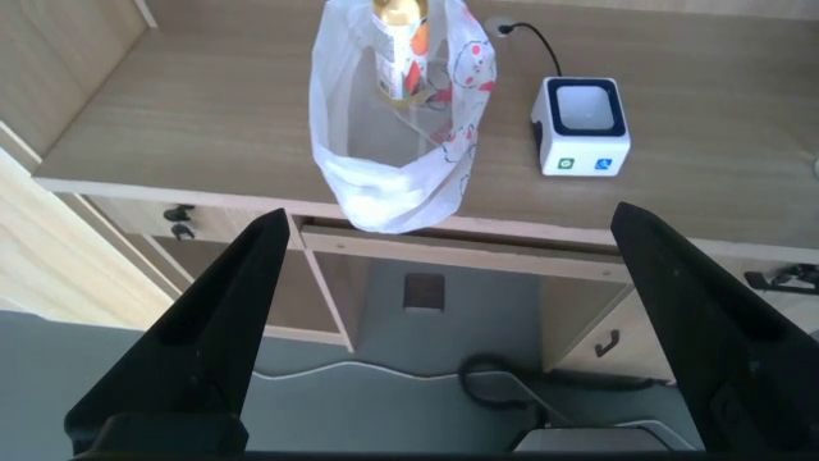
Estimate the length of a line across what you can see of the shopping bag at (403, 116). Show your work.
True span ≈ 18.5 cm
Edges: (310, 116), (481, 116)
Span in the image = 481 - 310 = 171 px
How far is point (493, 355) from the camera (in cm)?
111.3
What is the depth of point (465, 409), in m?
1.038
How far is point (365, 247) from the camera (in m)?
0.600
